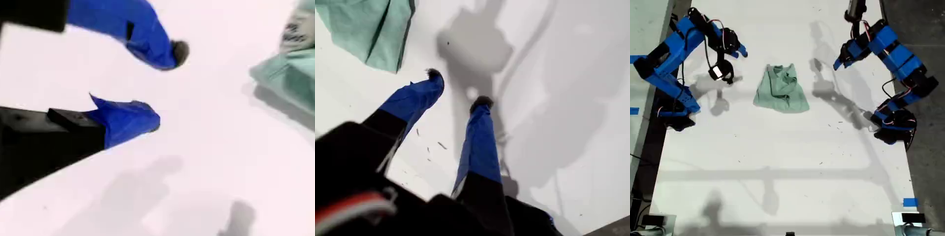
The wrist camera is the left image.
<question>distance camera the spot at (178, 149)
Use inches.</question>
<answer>7.2</answer>
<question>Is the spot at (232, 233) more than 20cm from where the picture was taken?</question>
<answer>no</answer>
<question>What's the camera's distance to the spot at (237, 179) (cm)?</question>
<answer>15.1</answer>
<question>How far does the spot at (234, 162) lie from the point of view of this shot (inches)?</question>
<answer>6.1</answer>
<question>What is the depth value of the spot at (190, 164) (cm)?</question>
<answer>17.3</answer>
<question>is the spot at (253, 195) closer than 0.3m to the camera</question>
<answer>yes</answer>
